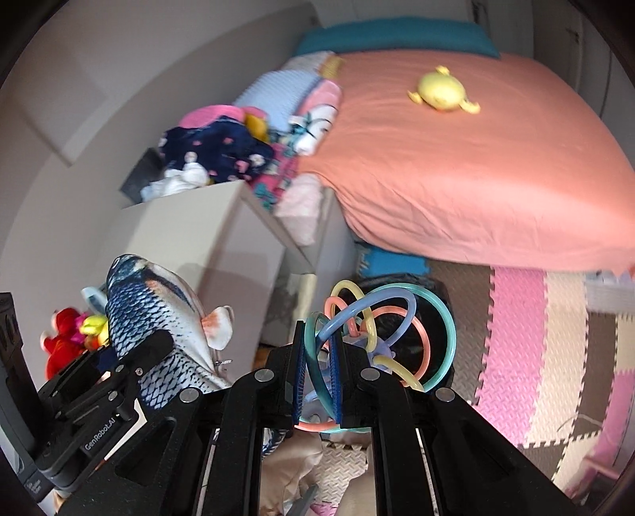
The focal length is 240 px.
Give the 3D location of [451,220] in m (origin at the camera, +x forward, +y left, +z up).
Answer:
(0.631, -0.397, 0.137)

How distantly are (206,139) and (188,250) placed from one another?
1.165 ft

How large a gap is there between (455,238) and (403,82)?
2.351 ft

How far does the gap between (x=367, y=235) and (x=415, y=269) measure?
0.262 m

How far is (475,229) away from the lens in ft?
2.057

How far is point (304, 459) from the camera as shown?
0.639m

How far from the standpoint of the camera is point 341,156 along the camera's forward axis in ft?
2.152

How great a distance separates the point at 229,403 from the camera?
0.202ft

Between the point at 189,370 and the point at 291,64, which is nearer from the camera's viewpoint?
the point at 189,370

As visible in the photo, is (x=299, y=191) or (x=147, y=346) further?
(x=299, y=191)

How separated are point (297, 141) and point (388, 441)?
2.444 feet

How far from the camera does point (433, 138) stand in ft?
1.958

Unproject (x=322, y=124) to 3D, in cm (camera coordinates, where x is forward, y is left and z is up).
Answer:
(69.7, -1.8, 46.6)

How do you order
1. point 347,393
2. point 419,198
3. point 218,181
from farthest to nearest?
point 419,198
point 218,181
point 347,393

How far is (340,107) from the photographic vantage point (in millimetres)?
784

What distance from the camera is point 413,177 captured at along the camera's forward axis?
58.6 cm

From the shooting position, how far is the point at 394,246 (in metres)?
0.830

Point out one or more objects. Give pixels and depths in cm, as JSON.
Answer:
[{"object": "white cabinet", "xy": [198, 246], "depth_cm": 29.1}]
